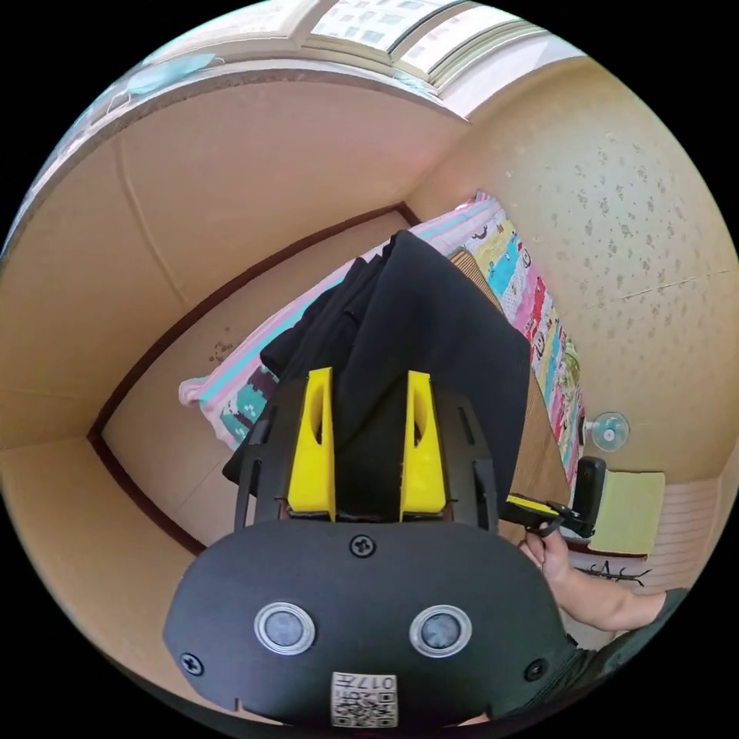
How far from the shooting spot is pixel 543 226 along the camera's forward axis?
3.160ft

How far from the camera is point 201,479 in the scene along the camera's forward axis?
92.0 cm

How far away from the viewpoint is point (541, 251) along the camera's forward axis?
1.092m

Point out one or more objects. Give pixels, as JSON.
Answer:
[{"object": "small fan", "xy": [608, 430]}, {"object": "patterned sheet", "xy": [540, 308]}]
